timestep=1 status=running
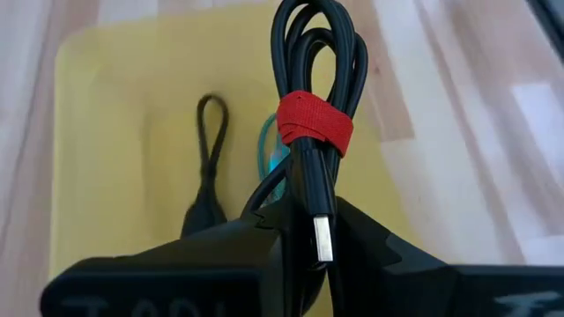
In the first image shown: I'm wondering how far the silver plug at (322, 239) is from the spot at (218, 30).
0.192 meters
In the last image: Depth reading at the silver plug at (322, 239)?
0.082 meters
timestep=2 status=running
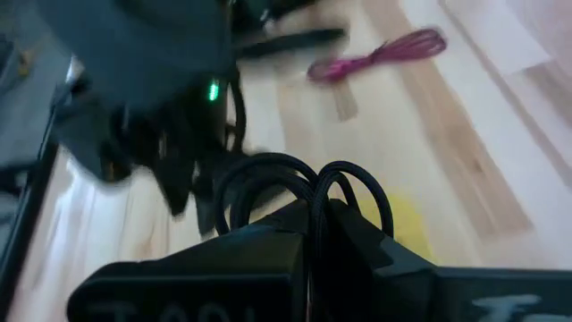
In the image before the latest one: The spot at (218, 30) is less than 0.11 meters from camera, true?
No
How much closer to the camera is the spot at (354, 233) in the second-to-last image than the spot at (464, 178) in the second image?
0.164 meters
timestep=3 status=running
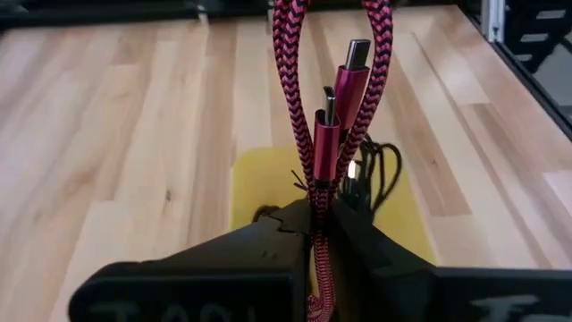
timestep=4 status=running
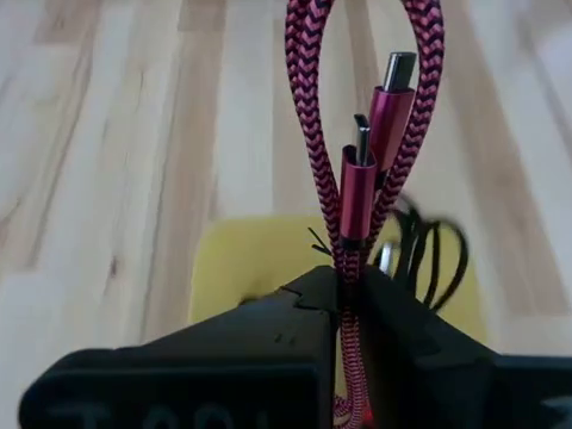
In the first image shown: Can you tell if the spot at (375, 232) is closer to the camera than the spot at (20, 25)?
Yes
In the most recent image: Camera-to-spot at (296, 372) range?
0.035 meters
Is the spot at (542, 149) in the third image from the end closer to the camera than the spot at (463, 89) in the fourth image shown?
Yes
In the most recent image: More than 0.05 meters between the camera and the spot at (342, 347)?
Yes
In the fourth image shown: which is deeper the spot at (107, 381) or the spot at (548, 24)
The spot at (548, 24)
